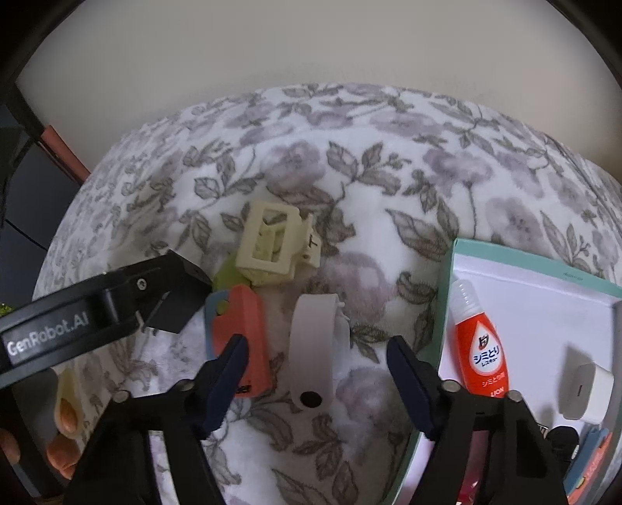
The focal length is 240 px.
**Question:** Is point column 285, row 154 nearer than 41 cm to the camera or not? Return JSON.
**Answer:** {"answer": true}

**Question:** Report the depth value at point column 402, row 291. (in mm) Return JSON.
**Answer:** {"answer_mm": 142}

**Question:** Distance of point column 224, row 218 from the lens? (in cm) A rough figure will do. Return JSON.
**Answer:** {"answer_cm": 20}

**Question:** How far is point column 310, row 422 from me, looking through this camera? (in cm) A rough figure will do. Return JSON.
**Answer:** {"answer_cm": 12}

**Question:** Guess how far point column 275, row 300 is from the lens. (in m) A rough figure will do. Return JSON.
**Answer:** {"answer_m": 0.16}

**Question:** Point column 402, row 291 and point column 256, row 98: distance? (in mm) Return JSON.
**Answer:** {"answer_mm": 353}

